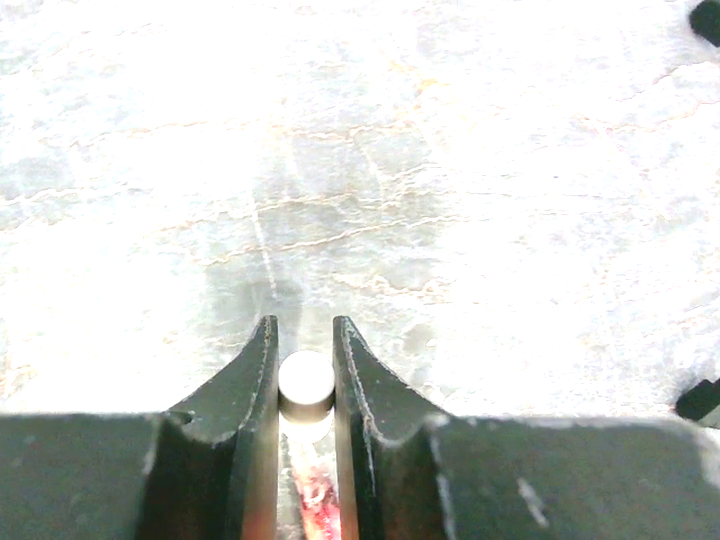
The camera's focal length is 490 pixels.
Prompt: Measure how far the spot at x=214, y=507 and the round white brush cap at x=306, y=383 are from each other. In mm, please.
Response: 66

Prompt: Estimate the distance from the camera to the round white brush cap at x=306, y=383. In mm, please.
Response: 119

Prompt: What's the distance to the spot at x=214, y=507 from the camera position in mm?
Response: 53

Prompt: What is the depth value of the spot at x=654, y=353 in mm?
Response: 244

